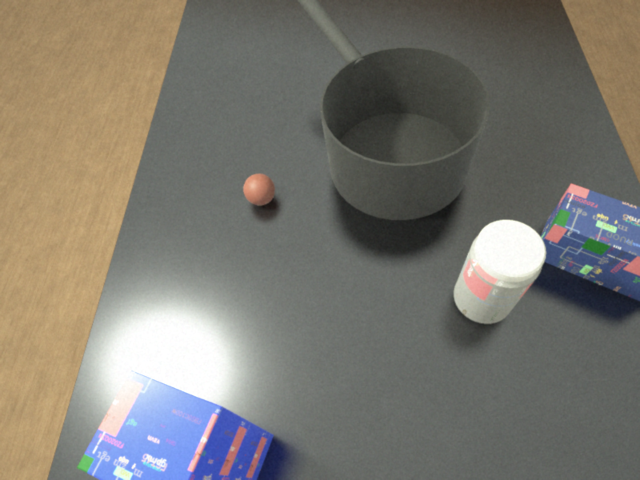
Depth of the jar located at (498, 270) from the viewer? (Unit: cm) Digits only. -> 39
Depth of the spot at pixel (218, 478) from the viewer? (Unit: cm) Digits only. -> 33
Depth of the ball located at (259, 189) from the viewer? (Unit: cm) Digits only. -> 57
